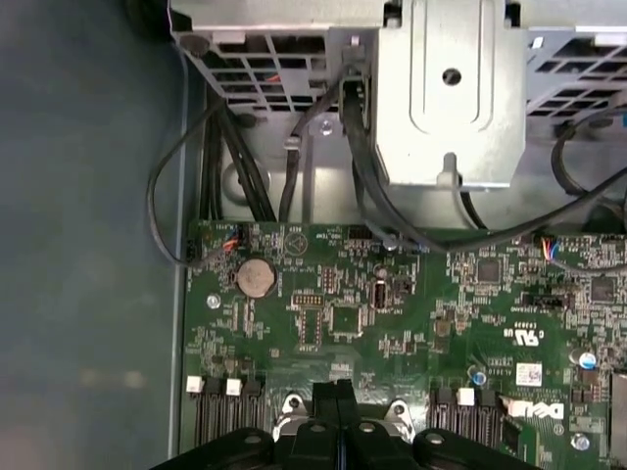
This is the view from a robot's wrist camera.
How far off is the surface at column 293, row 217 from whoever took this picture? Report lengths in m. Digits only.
0.226
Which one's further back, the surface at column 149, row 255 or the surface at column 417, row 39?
surface at column 149, row 255
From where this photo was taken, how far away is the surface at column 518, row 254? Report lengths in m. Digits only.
0.203
